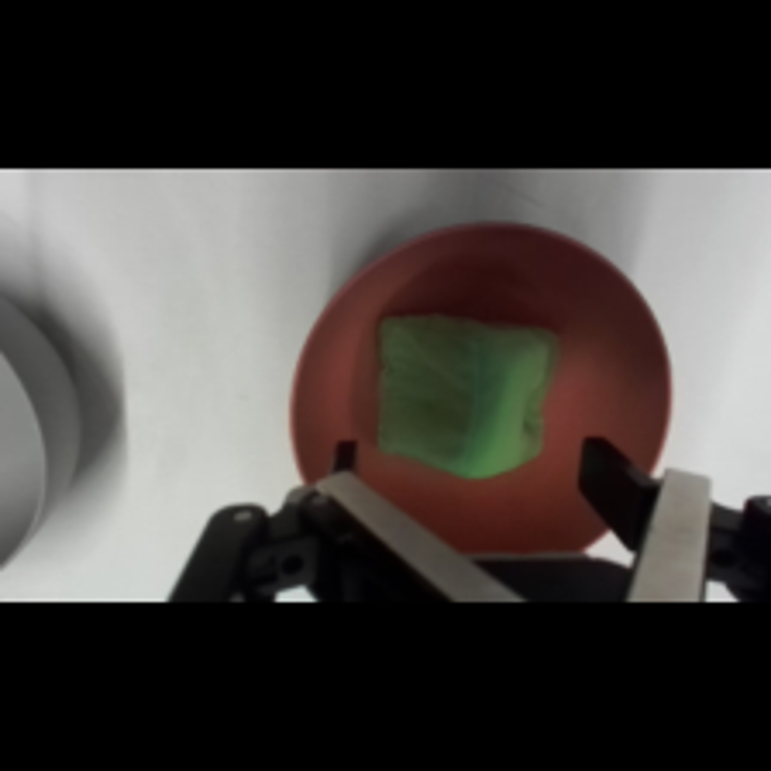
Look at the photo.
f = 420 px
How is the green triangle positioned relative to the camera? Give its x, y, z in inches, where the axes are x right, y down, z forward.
(1.5, 0.1, 8.3)
